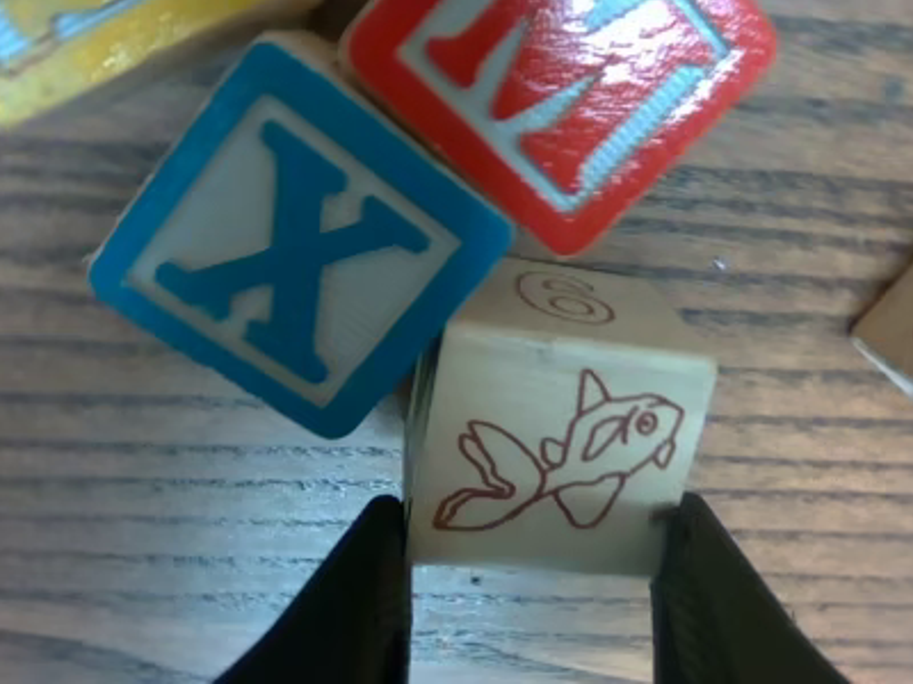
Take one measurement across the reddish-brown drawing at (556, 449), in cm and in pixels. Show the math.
Physical size: about 2.4 cm
Edge pixels: (462, 451), (677, 447)
Size in the image = sqrt((677 - 462)^2 + (451 - 447)^2) = 215 px
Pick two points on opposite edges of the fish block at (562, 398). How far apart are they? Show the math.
Physical size: about 3.8 cm
Edge pixels: (538, 567), (581, 269)
Size in the image = sqrt((581 - 538)^2 + (567 - 269)^2) = 301 px
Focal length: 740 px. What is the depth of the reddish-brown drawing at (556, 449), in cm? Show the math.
Distance from the camera = focal length * physical size / size in the image = 740 * 2.4 / 215 = 8.3 cm
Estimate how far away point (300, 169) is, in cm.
6.7
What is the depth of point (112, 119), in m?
0.092
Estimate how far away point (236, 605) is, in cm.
11.6
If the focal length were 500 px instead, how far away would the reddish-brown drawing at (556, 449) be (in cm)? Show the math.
Distance from the camera = focal length * physical size / size in the image = 500 * 2.4 / 215 = 5.6 cm
